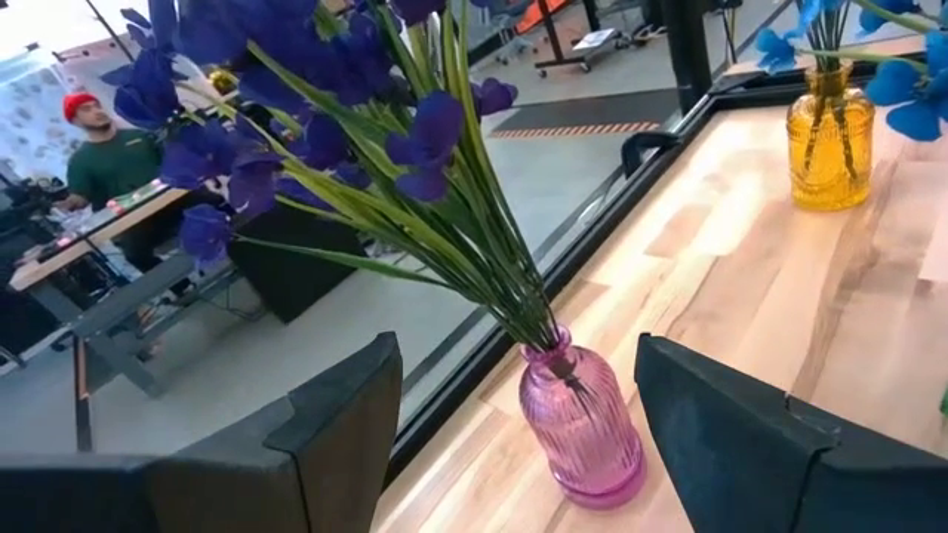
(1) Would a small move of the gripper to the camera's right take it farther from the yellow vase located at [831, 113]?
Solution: no
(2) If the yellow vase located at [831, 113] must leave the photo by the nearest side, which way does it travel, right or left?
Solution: right
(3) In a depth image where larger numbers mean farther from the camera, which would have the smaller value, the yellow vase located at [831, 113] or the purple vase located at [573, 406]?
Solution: the purple vase
